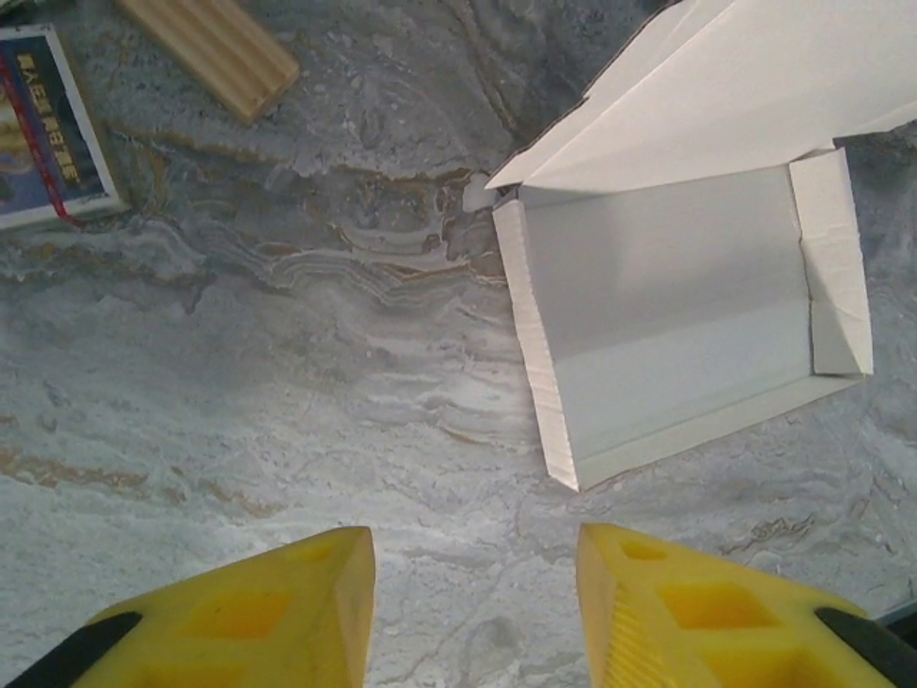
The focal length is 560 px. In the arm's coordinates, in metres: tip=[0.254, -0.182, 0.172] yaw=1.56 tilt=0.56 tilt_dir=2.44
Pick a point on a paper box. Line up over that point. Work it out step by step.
Paper box: at (679, 237)
Where the gripper would land: (335, 419)
Gap right in the picture ≈ 0.182 m
Gap up in the picture ≈ 0.087 m
Picture right, in the arm's axes = (cos(yaw), sin(yaw)) = (cos(1.56), sin(1.56)) = (0.011, 1.000)
Picture up, in the arm's axes = (-sin(yaw), cos(yaw)) = (-1.000, 0.011)
Move = gap right × picture right + gap up × picture up = 0.182 × (0.011, 1.000) + 0.087 × (-1.000, 0.011) = (-0.085, 0.183) m
Target = tip + move = (0.254, -0.182) + (-0.085, 0.183) = (0.169, 0.001) m
Distance to move = √((-0.085)² + 0.183²) = 0.202 m
Lined up before the move (within 0.02 m)? 0.202 ≥ 0.02, so no
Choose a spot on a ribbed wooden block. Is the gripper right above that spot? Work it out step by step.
Ribbed wooden block: at (211, 36)
Where the gripper would land: (335, 419)
Gap right in the picture ≈ -0.047 m
Gap up in the picture ≈ 0.147 m
Picture right, in the arm's axes = (cos(yaw), sin(yaw)) = (cos(1.56), sin(1.56)) = (0.011, 1.000)
Picture up, in the arm's axes = (-sin(yaw), cos(yaw)) = (-1.000, 0.011)
Move = gap right × picture right + gap up × picture up = -0.047 × (0.011, 1.000) + 0.147 × (-1.000, 0.011) = (-0.148, -0.045) m
Target = tip + move = (0.254, -0.182) + (-0.148, -0.045) = (0.106, -0.227) m
Distance to move = √((-0.148)² + (-0.045)²) = 0.155 m
Lined up (within 0.02 m)? 0.155 ≥ 0.02, so no
